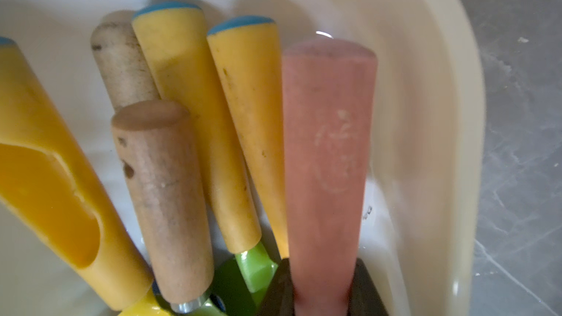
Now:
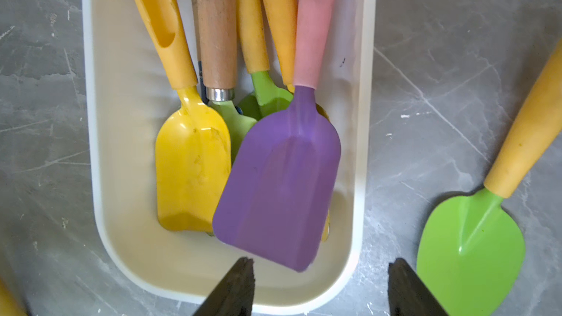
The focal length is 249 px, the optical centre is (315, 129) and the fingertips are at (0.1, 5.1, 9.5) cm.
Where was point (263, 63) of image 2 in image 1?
[250, 238]
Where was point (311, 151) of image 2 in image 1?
out of view
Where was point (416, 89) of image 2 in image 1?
[476, 244]
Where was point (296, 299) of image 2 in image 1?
out of view
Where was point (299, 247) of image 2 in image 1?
out of view
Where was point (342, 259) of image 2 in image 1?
out of view
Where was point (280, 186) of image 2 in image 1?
out of view
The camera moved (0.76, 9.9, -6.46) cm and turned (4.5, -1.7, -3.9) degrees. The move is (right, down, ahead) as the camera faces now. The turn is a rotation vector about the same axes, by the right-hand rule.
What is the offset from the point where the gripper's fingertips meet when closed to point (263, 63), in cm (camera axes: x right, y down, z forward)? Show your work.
Same point in image 1: (250, 238)
Lens distortion: small
Without the rotation = (250, 238) rotated by (-4.5, 1.7, 3.9) degrees = (247, 257)
Shift in y = 257 - 63 = 194 px
Pixels from centre = 257 - 129 = 128 px
Depth = (focal length × move down - pixels from centre × move ahead) / shift = (249 × 9.9 - 128 × (-6.46)) / 194 = (2465.1 - (-826.88)) / 194 = 3291.98 / 194 = 17.0 cm
Right of the camera ≈ -3.6 cm
Down from the camera ≈ -4.3 cm
Offset = (right, down, depth) - fingertips = (-3.6, -4.3, 17.0) - (0.1, 5.1, 9.5) = (-3.7, -9.4, 7.5) cm
Between the fingers? no
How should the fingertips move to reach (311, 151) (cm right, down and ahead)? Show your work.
Same point in image 1: out of view, so can't triangulate
Estimated depth ≈ 16.0 cm
Right of the camera = (x - centre x) × depth / focal length = (311 - 315) × 16.0 / 249 = -0.3 cm
Down from the camera = (y - centre y) × depth / focal length = (151 - 129) × 16.0 / 249 = 1.4 cm
Offset = (right, down, depth) - fingertips = (-0.3, 1.4, 16.0) - (0.1, 5.1, 9.5) = (-0.4, -3.7, 6.5) cm
Between the fingers? no
